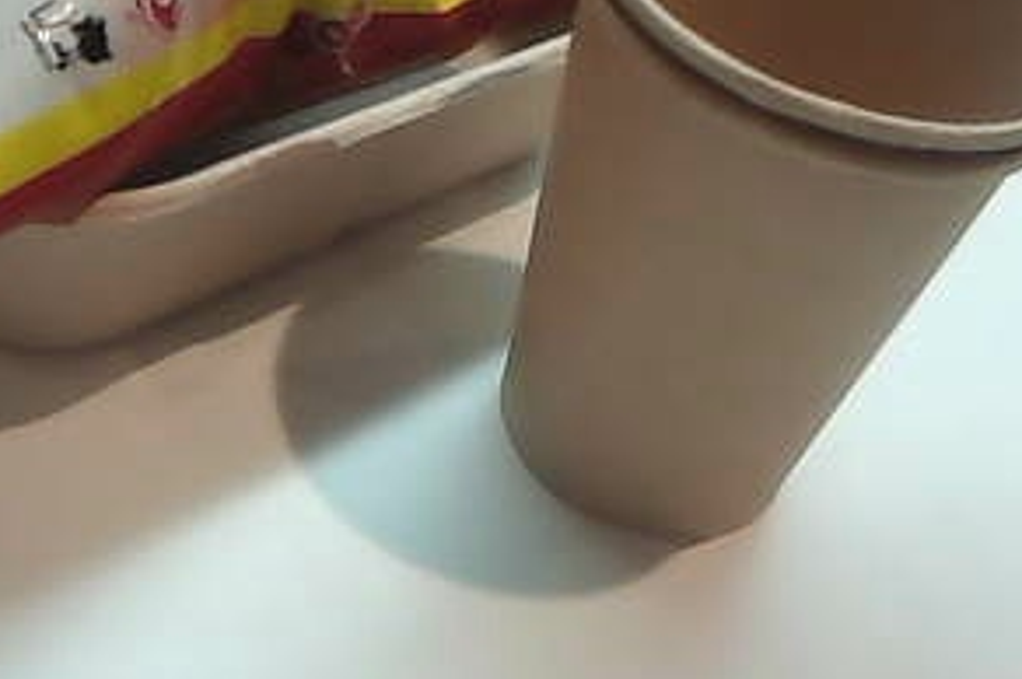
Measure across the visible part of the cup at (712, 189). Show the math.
Real span ~ 6.0 cm
Edges: (551, 160), (957, 234)
Span in pixels = sqrt((957 - 551)**2 + (234 - 160)**2) = 413 px
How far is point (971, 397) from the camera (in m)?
0.315
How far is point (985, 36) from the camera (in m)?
0.249
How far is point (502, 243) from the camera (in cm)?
32.5
